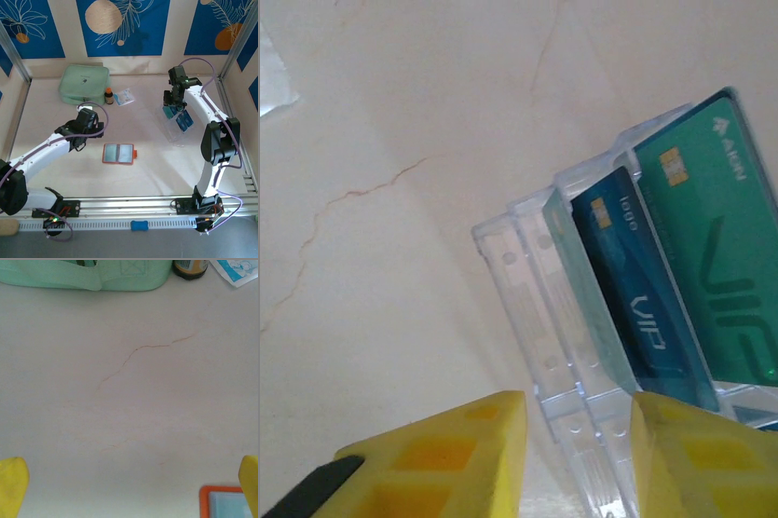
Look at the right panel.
**How far are the gripper fingertips from the blue card at x=632, y=292? In cm, please. Just the number.**
6.8

**Is the target, the teal-green card at x=737, y=271, left or right of where the fingers are?**
right

**Still short of the teal-green card at x=737, y=271 after the jaws advance 3 cm straight ahead?**
Yes

